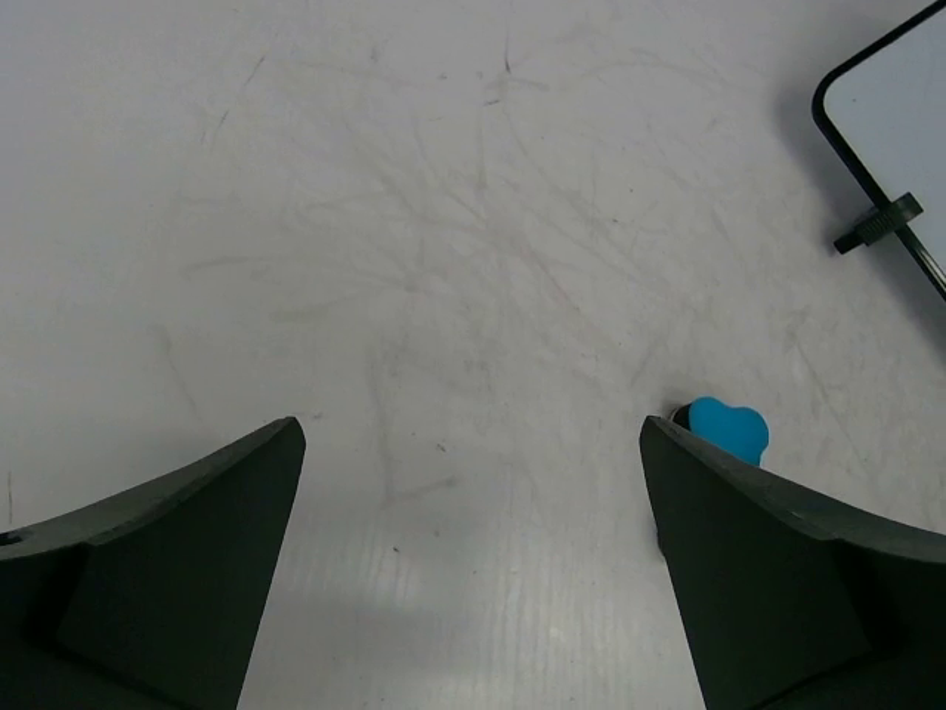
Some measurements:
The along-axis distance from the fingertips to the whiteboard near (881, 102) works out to 22.5 centimeters.
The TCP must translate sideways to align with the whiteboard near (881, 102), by 22.1 centimeters right.
